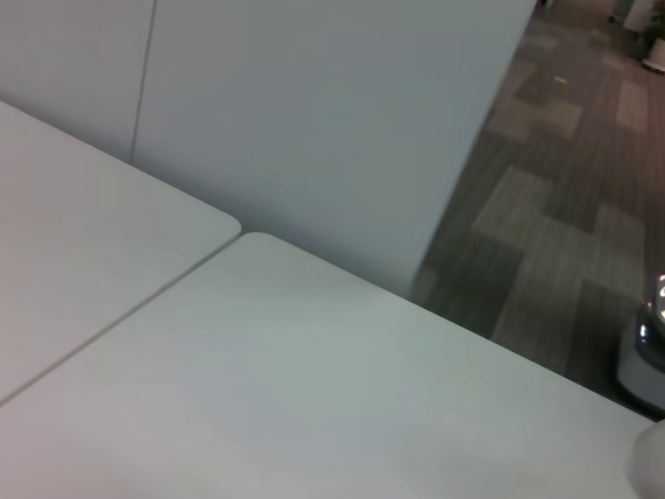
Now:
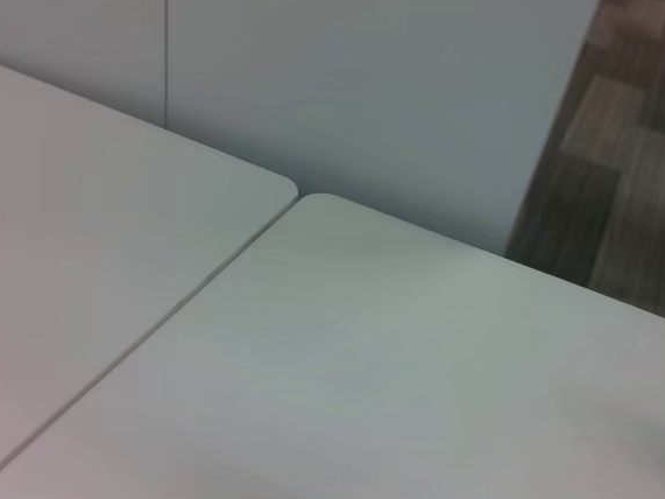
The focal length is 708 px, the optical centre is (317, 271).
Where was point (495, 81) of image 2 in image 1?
[407, 157]
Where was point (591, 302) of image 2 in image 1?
[468, 340]
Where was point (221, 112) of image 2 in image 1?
[181, 155]
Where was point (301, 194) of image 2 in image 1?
[243, 231]
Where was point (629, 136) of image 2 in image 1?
[535, 222]
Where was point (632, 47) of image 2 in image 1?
[546, 143]
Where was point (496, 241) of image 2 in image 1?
[400, 286]
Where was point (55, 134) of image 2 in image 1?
[33, 157]
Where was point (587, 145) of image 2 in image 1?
[497, 225]
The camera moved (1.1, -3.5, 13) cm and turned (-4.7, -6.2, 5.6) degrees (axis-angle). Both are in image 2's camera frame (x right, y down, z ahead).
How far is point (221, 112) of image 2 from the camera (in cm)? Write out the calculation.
Same point in image 1: (181, 155)
Lens distortion: small
Without the rotation = (181, 155) rotated by (4.7, 6.2, -5.6) degrees = (244, 107)
Disparity in x = 244 − 221 = 23 px
Pixels from centre = 244 − 317 = -73 px
Depth = (focal length × move right − pixels from centre × move ahead) / disparity = (708 × 1.1 − (-73) × 13) / 23 = (778.8 − (-949)) / 23 = 1727.8 / 23 = 75.1 cm
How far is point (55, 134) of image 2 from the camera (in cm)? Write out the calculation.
Same point in image 1: (33, 157)
Lens distortion: small
Without the rotation = (33, 157) rotated by (4.7, 6.2, -5.6) degrees = (103, 126)
Disparity in x = 103 − 55 = 48 px
Pixels from centre = 103 − 317 = -214 px
Depth = (focal length × move right − pixels from centre × move ahead) / disparity = (708 × 1.1 − (-214) × 13) / 48 = (778.8 − (-2782)) / 48 = 3560.8 / 48 = 74.2 cm
